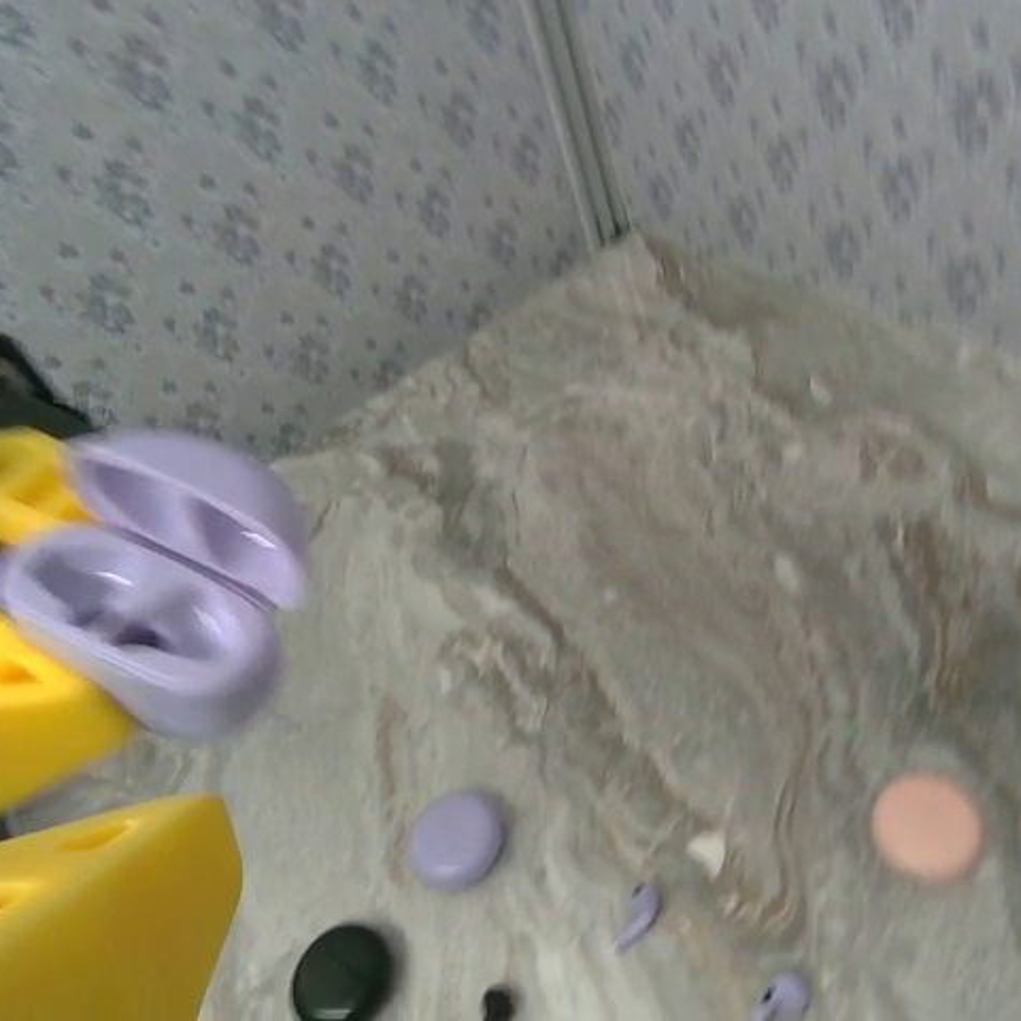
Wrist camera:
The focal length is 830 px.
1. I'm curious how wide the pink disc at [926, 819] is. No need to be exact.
5 centimetres.
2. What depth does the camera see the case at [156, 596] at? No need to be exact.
14 centimetres.
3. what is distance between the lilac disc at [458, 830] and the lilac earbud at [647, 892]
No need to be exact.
10 centimetres.
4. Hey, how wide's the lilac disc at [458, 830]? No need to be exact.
5 centimetres.
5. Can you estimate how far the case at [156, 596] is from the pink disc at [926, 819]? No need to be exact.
35 centimetres.
